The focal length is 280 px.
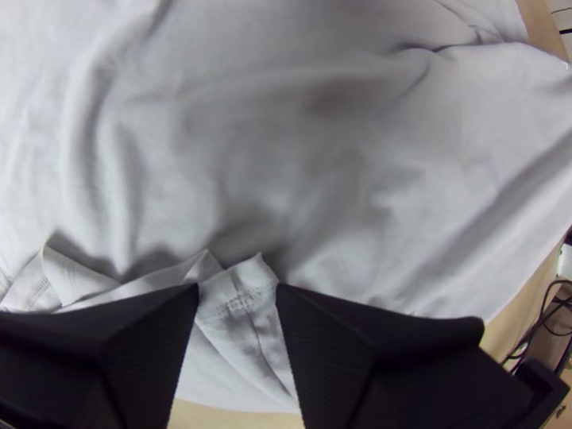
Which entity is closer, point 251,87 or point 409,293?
point 251,87

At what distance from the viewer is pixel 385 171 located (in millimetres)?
145

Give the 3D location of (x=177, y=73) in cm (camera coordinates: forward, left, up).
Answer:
(11.0, 4.8, 6.8)

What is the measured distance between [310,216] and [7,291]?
0.650 feet

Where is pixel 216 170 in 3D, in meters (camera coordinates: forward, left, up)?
(0.124, 0.032, 0.021)

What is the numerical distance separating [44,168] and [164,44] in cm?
9.0

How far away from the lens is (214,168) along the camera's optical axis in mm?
123

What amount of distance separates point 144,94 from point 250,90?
0.051 meters

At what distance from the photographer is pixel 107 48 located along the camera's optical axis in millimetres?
97

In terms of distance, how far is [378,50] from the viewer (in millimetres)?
132

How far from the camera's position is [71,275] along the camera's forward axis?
0.357 feet

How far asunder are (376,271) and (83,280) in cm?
16.5

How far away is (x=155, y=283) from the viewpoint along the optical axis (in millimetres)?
121

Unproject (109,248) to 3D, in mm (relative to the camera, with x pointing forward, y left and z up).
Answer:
(117, 88, -17)

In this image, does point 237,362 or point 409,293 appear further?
point 409,293

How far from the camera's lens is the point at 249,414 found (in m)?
0.157

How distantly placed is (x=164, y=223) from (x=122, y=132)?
0.050 meters

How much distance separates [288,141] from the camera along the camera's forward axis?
0.425 feet

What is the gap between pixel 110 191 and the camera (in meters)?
0.112

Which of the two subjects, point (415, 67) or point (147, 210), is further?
point (415, 67)

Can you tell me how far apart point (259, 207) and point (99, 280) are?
0.300 feet
